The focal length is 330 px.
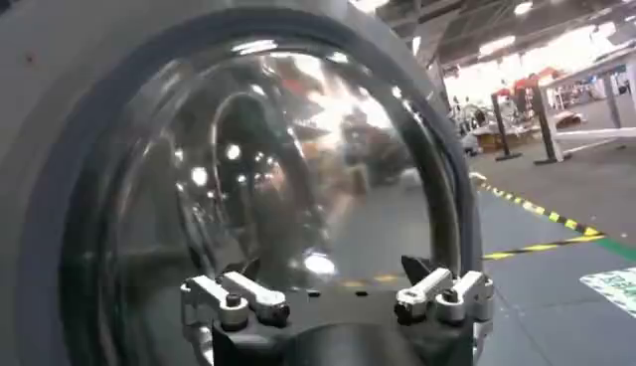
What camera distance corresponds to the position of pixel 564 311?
3.459ft

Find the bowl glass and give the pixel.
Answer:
[258, 178]

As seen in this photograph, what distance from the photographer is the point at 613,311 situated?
0.987m
